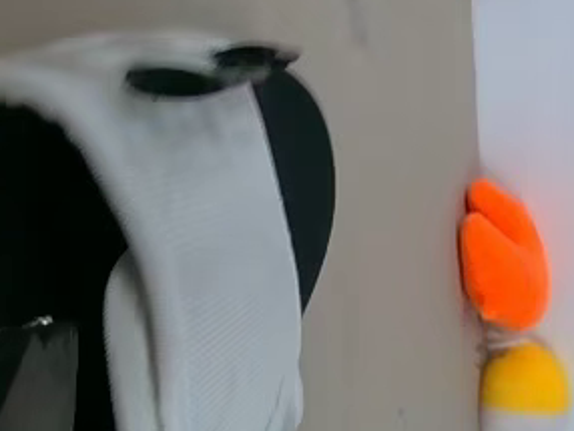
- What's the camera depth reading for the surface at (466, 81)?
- Roughly 56 centimetres.
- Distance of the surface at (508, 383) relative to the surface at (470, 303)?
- Roughly 8 centimetres.
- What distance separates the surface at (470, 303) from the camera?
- Roughly 56 centimetres.
